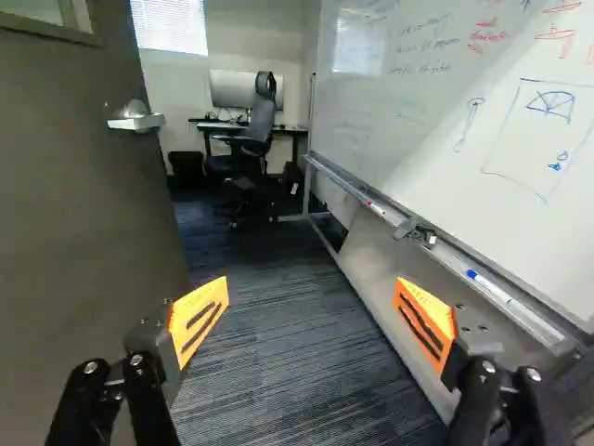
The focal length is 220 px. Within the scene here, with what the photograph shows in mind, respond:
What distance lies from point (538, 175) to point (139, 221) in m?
1.029

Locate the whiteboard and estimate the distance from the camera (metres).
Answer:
(445, 121), 0.696 metres

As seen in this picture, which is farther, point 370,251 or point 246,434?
point 370,251

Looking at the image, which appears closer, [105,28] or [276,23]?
[105,28]

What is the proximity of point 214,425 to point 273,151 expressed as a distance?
2944 millimetres

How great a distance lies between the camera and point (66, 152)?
0.413 meters

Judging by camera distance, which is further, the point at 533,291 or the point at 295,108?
the point at 295,108

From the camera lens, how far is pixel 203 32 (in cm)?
231.9

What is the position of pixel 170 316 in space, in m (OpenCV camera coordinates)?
(-0.078, 0.049, 0.127)

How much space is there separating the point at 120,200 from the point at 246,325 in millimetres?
886

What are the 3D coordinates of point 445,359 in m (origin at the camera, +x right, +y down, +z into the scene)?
(0.075, 0.068, 0.117)

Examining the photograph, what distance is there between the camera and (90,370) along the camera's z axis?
0.316 feet

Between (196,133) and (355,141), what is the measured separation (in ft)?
7.845

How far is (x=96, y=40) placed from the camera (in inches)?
17.36

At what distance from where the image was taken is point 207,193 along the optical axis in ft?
8.724

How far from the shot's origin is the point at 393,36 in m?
0.858

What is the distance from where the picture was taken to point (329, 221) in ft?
7.352

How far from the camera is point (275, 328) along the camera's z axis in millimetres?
1198
